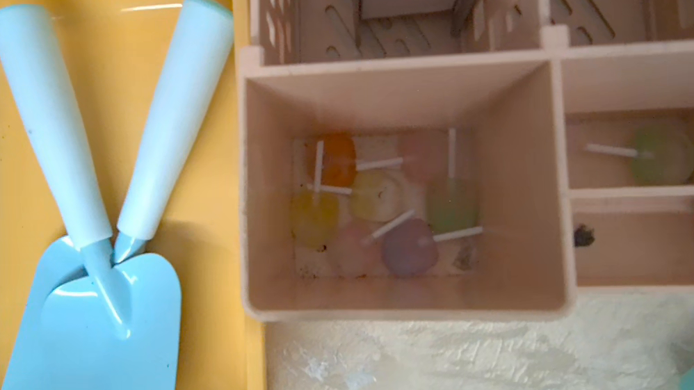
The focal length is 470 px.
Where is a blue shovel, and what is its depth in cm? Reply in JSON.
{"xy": [90, 378], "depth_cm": 20.6}
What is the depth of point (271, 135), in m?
0.161
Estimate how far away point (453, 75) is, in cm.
13.3
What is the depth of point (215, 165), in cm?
22.7
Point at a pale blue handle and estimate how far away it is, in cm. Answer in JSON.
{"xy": [21, 25], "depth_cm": 20.4}
